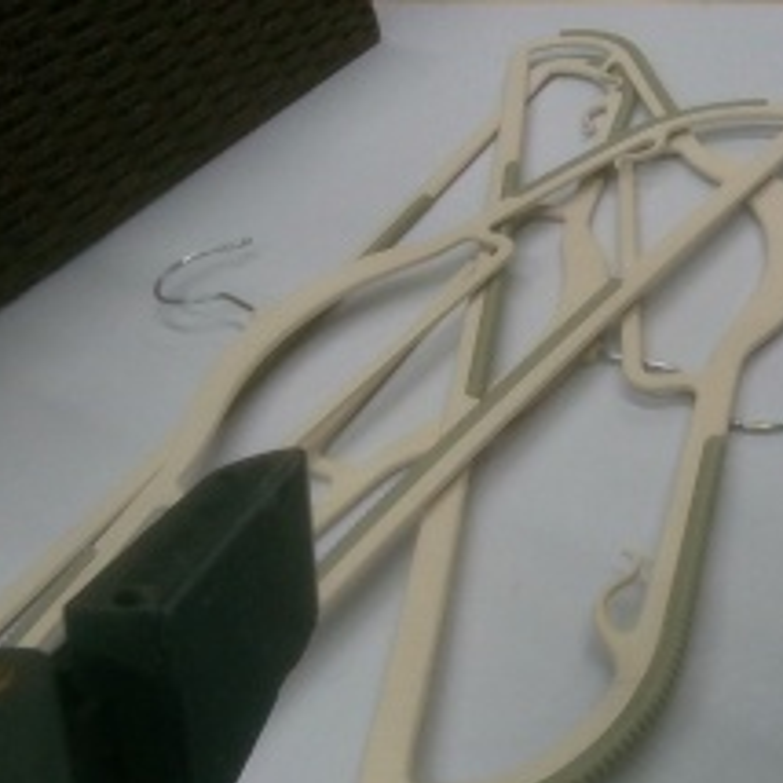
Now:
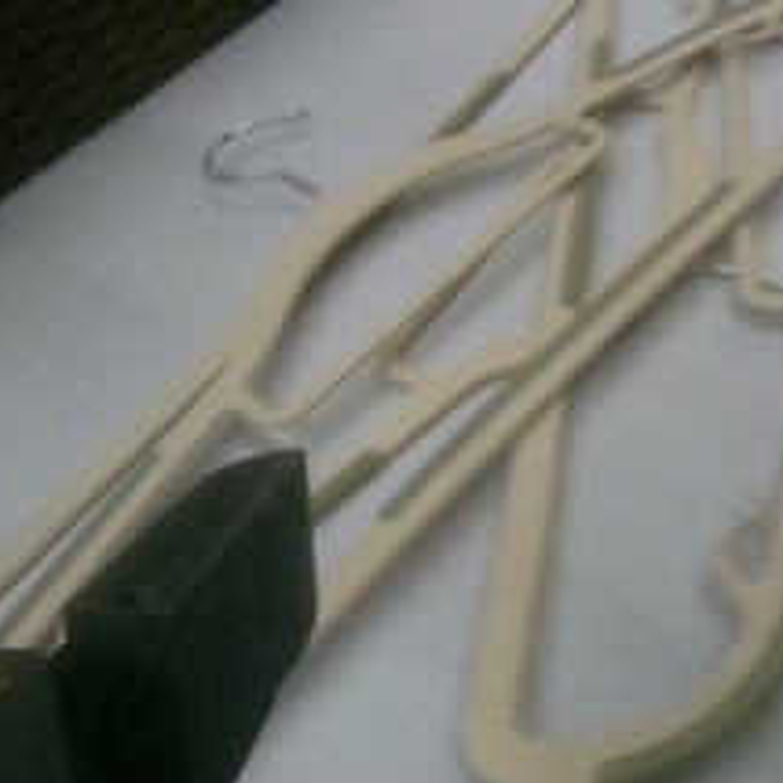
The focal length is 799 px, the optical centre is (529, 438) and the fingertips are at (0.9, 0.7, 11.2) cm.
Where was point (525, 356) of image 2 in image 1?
[433, 441]
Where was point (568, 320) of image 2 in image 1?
[473, 406]
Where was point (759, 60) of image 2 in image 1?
[650, 173]
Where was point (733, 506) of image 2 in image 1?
[614, 565]
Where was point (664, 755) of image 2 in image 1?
out of view
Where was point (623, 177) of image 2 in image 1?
[527, 280]
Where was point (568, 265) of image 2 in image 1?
[476, 359]
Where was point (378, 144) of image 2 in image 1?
[312, 263]
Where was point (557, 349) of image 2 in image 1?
[462, 431]
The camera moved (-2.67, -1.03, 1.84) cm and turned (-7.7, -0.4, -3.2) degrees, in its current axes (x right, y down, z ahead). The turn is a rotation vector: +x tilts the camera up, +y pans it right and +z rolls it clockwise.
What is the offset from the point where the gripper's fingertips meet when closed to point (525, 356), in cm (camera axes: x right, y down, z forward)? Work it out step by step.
Same point in image 1: (433, 441)
Lens distortion: small
With the camera's turn undone = (433, 441) rotated by (7.7, 0.4, 3.2) degrees = (441, 328)
Shift in x = 441 − 525 = -84 px
Pixels from centre = 441 − 529 = -88 px
Depth = (focal length × move right − pixels from centre × move ahead) / shift = (799 × (-2.67) − (-88) × 1.84) / (-84) = (-2133.33 − (-161.92)) / (-84) = -1971.41 / (-84) = 23.5 cm
Right of the camera = (x − centre x) × depth / focal length = (525 − 529) × 23.5 / 799 = -0.1 cm
Down from the camera = (y − centre y) × depth / focal length = (356 − 438) × 23.5 / 799 = -2.4 cm
From the fingertips = (right, down, depth) − fingertips = (-0.1, -2.4, 23.5) − (0.9, 0.7, 11.2) = (-1.0, -3.1, 12.3) cm
Is that point where the fingertips would close? no
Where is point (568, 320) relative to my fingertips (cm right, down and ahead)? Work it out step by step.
Same point in image 1: (473, 406)
Lens distortion: small
With the camera's turn undone = (473, 406) rotated by (7.7, 0.4, 3.2) degrees = (483, 294)
Shift in x = 483 − 568 = -85 px
Pixels from centre = 483 − 529 = -46 px
Depth = (focal length × move right − pixels from centre × move ahead) / shift = (799 × (-2.67) − (-46) × 1.84) / (-85) = (-2133.33 − (-84.64)) / (-85) = -2048.69 / (-85) = 24.1 cm
Right of the camera = (x − centre x) × depth / focal length = (568 − 529) × 24.1 / 799 = 1.2 cm
Down from the camera = (y − centre y) × depth / focal length = (320 − 438) × 24.1 / 799 = -3.6 cm
From the fingertips = (right, down, depth) − fingertips = (1.2, -3.6, 24.1) − (0.9, 0.7, 11.2) = (0.3, -4.3, 12.9) cm
Is that point where the fingertips would close? no
